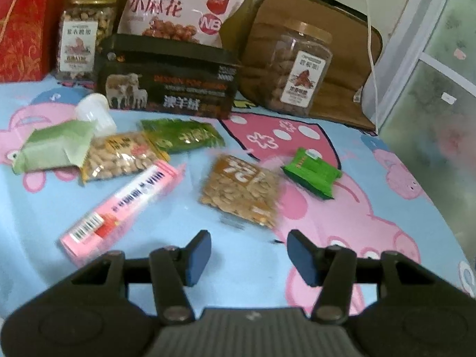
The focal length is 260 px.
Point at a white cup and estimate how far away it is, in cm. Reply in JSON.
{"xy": [96, 111], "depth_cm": 23.0}
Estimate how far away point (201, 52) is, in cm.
34.3
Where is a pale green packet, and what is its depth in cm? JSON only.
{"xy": [53, 149], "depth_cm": 17.8}
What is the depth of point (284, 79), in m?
0.425
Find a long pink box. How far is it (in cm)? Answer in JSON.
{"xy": [122, 208], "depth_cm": 17.5}
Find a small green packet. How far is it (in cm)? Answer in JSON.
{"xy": [312, 173], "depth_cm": 31.2}
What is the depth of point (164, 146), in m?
0.265
